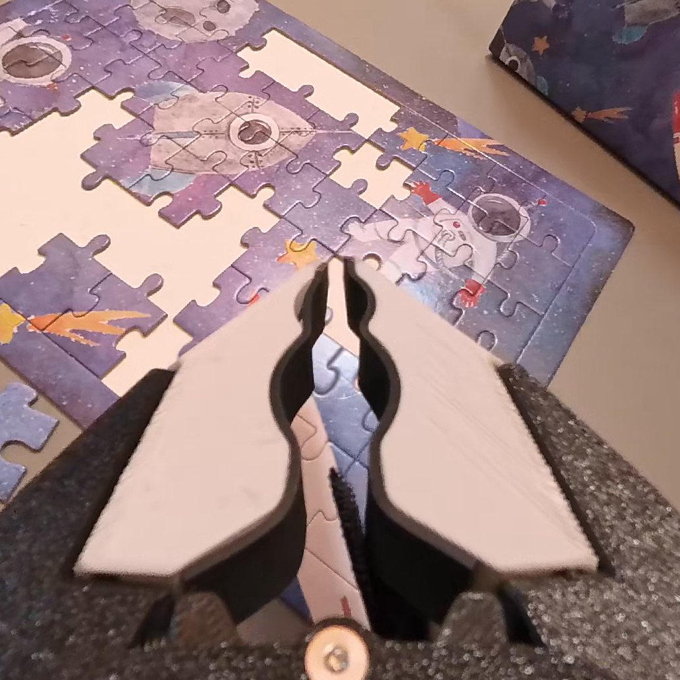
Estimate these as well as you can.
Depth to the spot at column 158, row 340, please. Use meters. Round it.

0.19 m

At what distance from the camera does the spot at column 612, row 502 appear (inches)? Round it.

3 in

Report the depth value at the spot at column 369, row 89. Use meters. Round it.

0.26 m

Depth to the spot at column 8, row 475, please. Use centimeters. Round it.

16 cm

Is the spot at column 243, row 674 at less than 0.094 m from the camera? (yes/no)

yes

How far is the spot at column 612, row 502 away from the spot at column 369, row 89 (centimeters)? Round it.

24 cm

